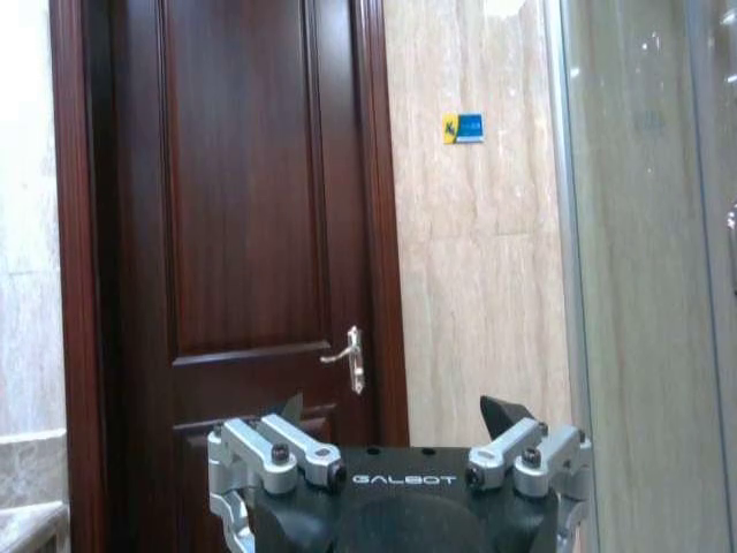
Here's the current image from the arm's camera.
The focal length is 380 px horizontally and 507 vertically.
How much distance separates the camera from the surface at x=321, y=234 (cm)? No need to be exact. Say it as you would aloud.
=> One hundred eight centimetres
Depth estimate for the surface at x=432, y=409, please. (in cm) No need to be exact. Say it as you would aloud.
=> One hundred one centimetres
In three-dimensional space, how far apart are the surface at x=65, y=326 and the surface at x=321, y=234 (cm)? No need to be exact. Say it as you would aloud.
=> Sixty-three centimetres
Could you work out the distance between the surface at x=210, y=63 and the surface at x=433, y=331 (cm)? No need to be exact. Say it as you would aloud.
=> Eighty-five centimetres
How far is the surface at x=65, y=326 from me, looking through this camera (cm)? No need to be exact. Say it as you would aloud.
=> Eighty-six centimetres
